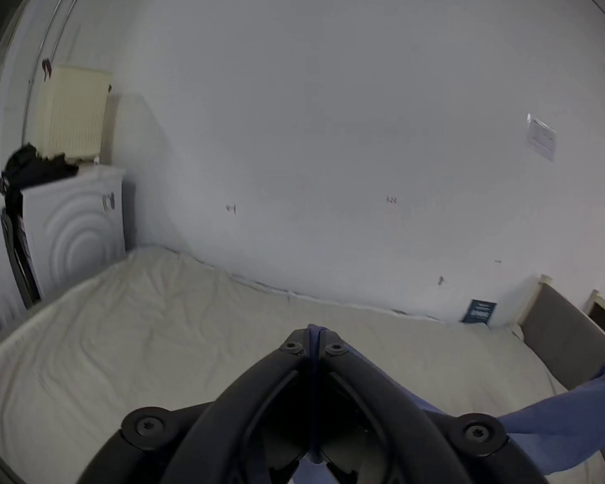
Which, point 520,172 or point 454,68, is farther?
point 520,172

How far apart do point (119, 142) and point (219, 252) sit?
2.976ft

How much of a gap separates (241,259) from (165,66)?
41.97 inches

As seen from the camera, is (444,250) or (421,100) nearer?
(421,100)

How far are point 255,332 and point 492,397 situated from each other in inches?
33.11

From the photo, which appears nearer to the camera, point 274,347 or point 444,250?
point 274,347

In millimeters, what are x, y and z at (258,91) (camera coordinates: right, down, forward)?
(-190, -609, 822)

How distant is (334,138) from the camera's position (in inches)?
32.99

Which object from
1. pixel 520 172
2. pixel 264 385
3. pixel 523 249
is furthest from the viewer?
pixel 523 249

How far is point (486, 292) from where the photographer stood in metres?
0.914

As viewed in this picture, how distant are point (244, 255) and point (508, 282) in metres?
1.328

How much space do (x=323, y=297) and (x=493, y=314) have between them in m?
0.926

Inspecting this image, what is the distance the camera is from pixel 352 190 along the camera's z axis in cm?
89.1

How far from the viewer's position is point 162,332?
59.6 centimetres

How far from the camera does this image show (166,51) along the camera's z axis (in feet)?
2.636

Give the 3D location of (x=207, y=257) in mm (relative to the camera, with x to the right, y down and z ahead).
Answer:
(-469, 78, 1112)

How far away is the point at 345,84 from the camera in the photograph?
2.490ft

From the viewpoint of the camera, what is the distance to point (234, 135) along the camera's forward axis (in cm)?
90.1

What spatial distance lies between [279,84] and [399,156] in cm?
55.7

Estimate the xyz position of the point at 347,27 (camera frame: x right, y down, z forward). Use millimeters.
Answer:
(166, -858, 664)

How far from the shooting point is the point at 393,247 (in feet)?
3.059

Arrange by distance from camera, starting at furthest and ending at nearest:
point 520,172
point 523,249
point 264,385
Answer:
point 523,249 → point 520,172 → point 264,385

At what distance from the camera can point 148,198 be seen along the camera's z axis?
1082 mm
